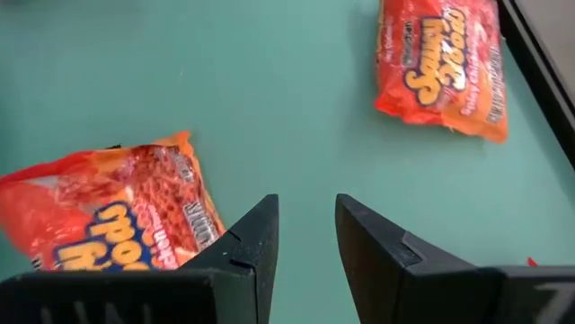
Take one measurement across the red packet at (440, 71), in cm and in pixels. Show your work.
True size ≈ 11.4 cm
Opposite edges: (375, 71), (503, 71)
Size in pixels = 503 − 375 = 128 px
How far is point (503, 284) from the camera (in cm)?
3.8
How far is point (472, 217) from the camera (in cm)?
24.6
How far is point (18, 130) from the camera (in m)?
0.223
